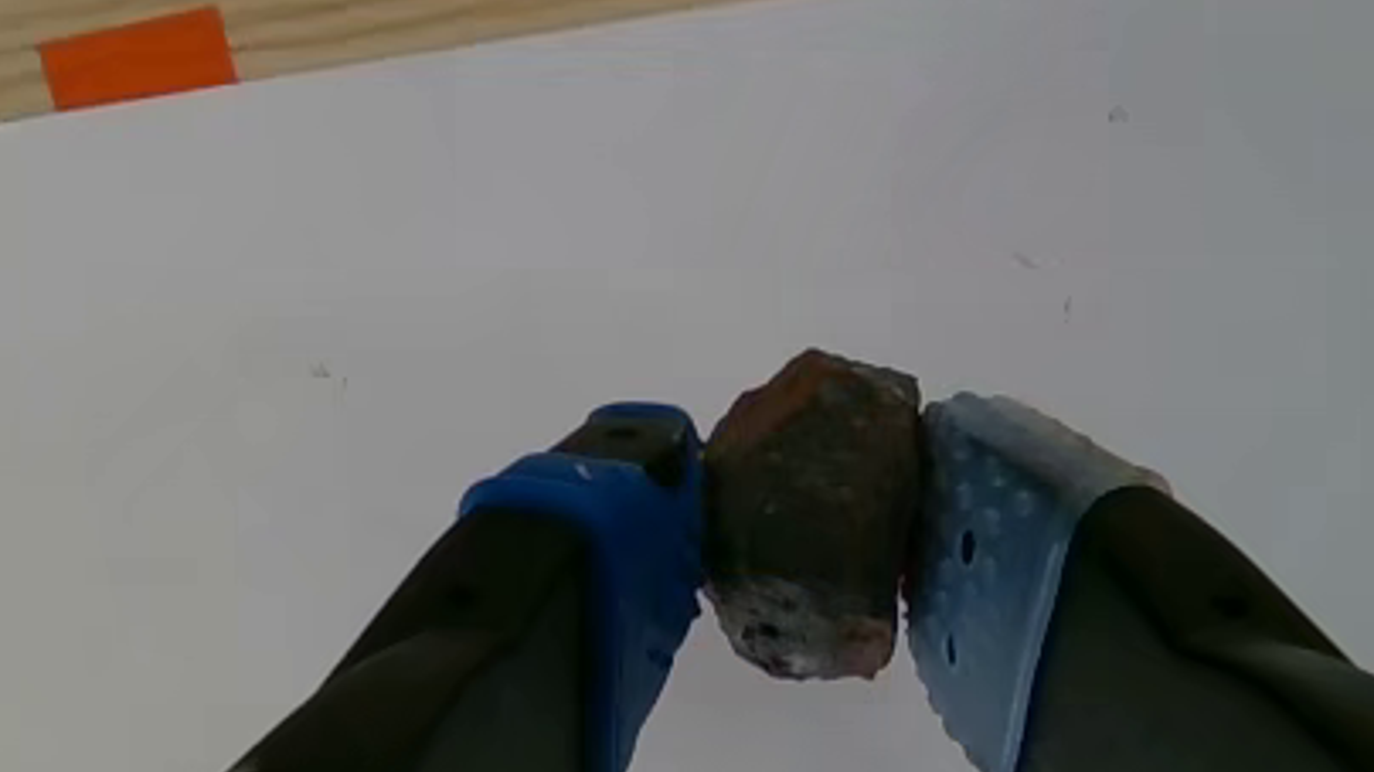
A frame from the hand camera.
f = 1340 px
**teleop here, will the small brown rock fit between the pads at 2 inches open? Format: JSON**
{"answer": true}

**depth of the white sheet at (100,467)
Answer in inches. Format: JSON**
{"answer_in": 5.7}

**What would the small brown rock measure tip to tip (inches)? Format: JSON**
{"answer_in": 1.4}

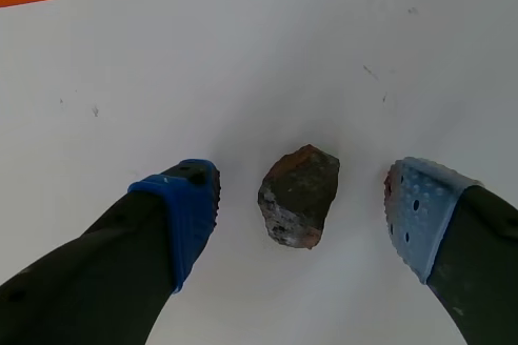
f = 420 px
**depth of the dark stone
Answer in inches. Format: JSON**
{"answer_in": 4.2}

**What would the dark stone measure tip to tip (inches)? Format: JSON**
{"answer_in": 1.1}

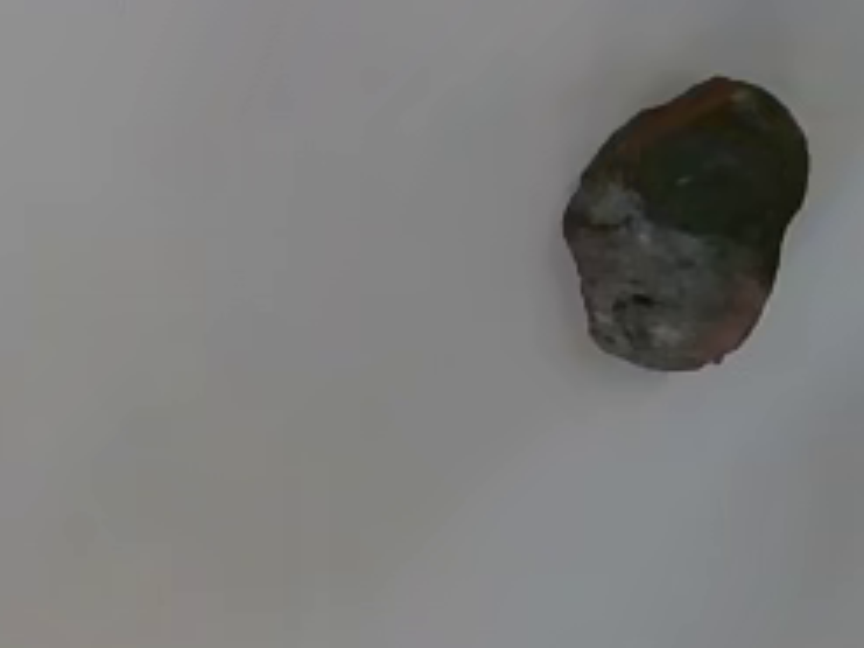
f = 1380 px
**depth of the mineral
Answer in inches. Format: JSON**
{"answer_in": 4.9}

**What would the mineral measure tip to tip (inches)? Format: JSON**
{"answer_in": 1.1}

